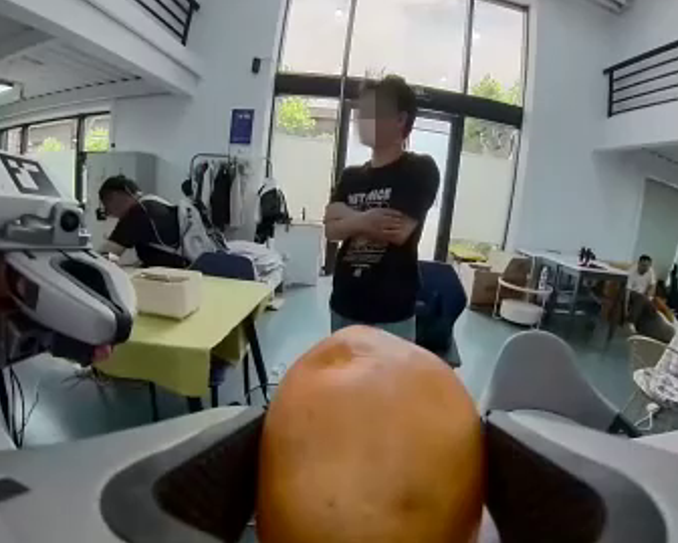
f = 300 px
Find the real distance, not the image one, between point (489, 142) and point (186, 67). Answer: ~417.5 centimeters
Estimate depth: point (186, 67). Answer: About 319.4 centimeters.
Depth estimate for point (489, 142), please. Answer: Roughly 382.4 centimeters from the viewpoint.
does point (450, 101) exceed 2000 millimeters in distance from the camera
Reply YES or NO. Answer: YES
